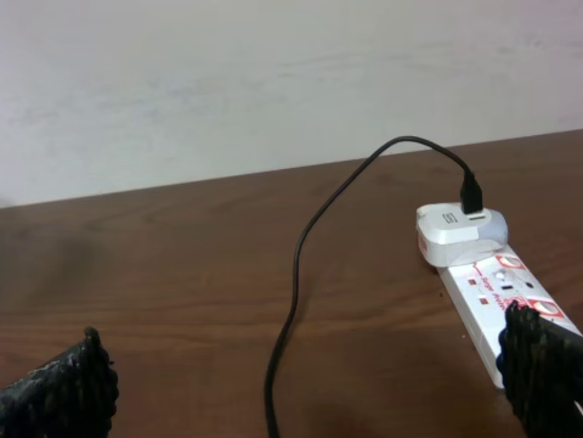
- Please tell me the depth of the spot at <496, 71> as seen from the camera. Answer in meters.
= 0.540
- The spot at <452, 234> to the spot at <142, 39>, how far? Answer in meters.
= 0.471
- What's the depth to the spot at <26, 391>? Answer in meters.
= 0.071
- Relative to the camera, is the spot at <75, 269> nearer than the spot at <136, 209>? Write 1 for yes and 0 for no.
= 1
